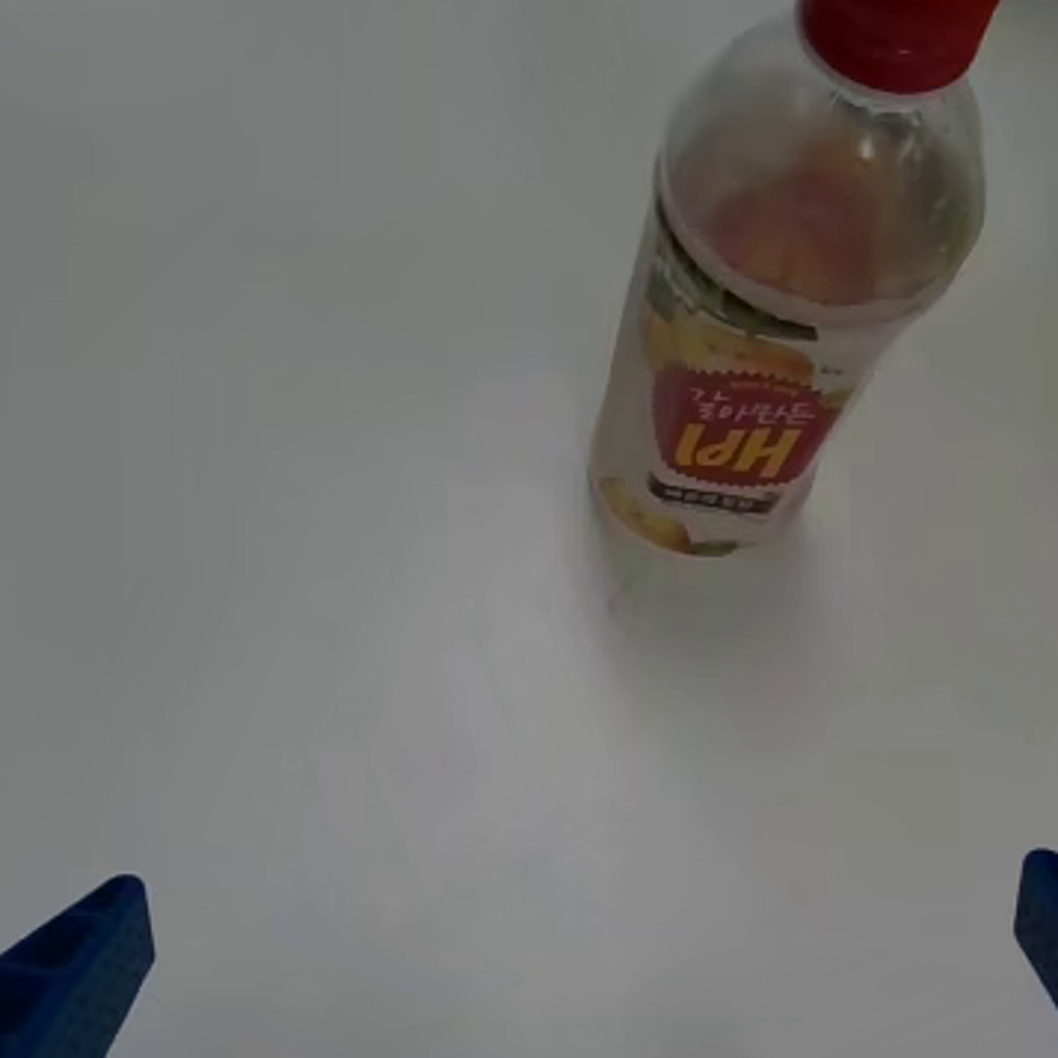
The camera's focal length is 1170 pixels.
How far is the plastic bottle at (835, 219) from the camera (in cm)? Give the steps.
True span ≈ 6.2 cm
Endpoints: (669, 136), (953, 278)
Span in the image = √((953 − 669)² + (278 − 136)²) = 318 px
Depth = focal length × true span / span in the image = 1170 × 6.2 / 318 = 22.8 cm
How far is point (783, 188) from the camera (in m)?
0.212
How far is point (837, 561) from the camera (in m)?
0.362
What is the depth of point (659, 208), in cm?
23.7
